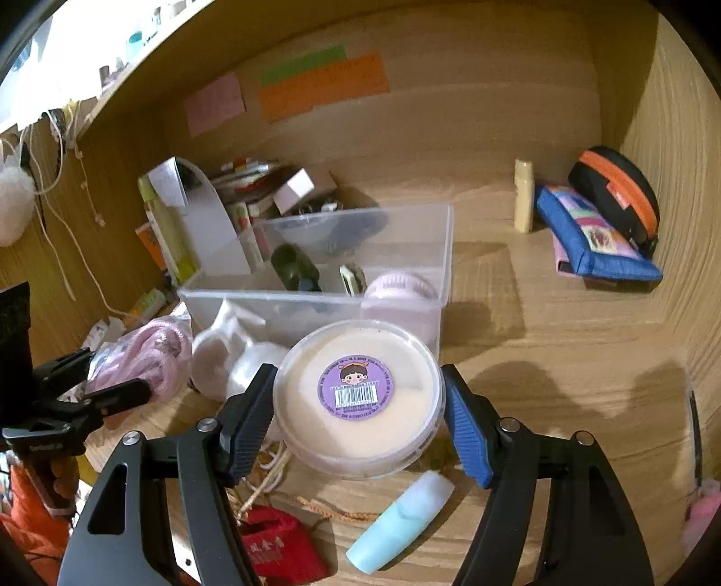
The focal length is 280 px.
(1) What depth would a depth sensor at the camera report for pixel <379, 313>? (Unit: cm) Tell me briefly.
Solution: From the lens, pixel <379, 313> is about 18.5 centimeters away.
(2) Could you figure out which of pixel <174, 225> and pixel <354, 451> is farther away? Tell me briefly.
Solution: For pixel <174, 225> versus pixel <354, 451>, the deeper object is pixel <174, 225>.
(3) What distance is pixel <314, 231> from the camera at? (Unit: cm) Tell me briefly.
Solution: The range from the camera to pixel <314, 231> is 34.0 centimeters.
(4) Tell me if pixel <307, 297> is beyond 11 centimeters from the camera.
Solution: Yep.
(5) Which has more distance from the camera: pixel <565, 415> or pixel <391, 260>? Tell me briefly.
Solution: Between pixel <391, 260> and pixel <565, 415>, the greater distance from the camera belongs to pixel <391, 260>.
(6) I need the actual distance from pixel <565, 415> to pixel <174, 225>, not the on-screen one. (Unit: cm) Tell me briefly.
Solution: A string stretched from pixel <565, 415> to pixel <174, 225> would measure 55.5 centimeters.
